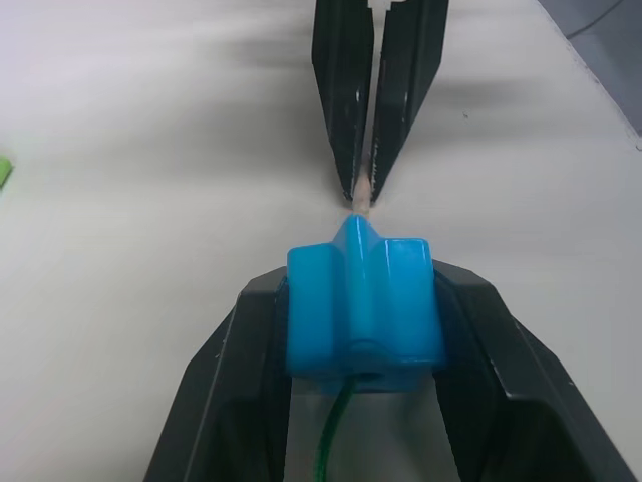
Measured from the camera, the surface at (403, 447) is 8.3 centimetres away.
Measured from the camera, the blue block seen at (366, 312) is 7.1 centimetres away.
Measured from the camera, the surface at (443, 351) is 7.2 centimetres away.
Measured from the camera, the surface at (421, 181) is 12.3 centimetres away.
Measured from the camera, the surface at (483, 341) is 6.2 centimetres away.
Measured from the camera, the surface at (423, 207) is 11.7 centimetres away.
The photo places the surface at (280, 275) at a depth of 8.6 centimetres.
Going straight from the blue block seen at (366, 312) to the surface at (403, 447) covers 3.5 centimetres.
